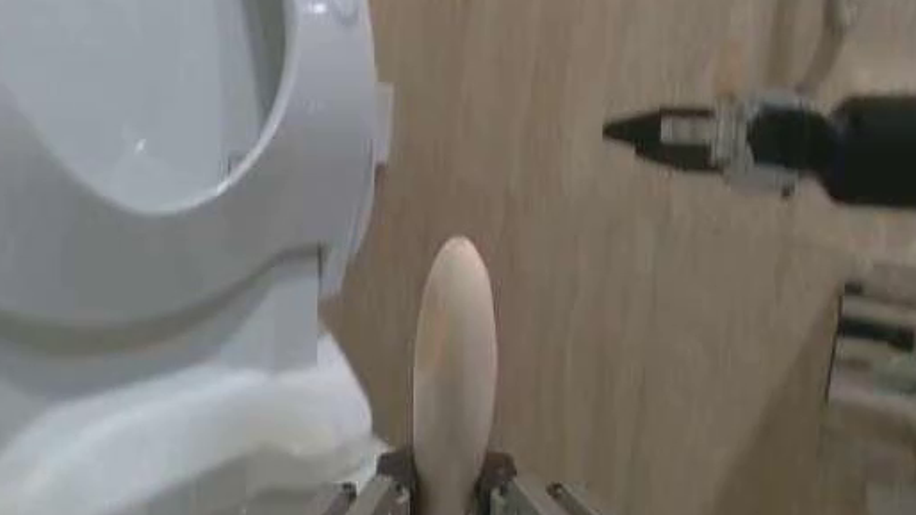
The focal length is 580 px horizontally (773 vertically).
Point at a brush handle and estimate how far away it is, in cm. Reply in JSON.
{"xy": [455, 369], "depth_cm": 16.9}
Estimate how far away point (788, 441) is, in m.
0.628
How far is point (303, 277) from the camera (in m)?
0.510
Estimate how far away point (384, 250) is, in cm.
90.9
